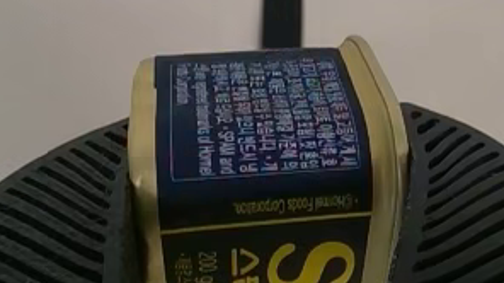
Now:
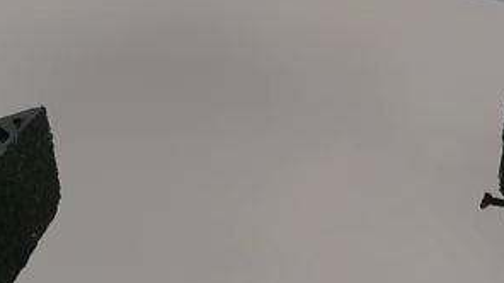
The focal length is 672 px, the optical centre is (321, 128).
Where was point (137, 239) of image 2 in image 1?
out of view
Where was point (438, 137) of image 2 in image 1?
out of view
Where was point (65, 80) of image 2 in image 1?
out of view
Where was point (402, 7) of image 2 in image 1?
out of view
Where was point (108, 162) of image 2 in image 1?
out of view
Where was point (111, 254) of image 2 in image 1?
out of view
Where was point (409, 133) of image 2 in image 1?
out of view
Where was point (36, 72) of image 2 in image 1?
out of view
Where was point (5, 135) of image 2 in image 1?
on the gripper
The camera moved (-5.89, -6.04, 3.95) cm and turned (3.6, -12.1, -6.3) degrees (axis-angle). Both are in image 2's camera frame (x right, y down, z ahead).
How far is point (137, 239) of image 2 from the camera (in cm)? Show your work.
Same point in image 1: out of view, so can't triangulate
Depth by eye: about 31.5 cm
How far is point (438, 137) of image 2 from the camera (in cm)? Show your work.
Same point in image 1: out of view, so can't triangulate
Depth by eye: about 35.5 cm
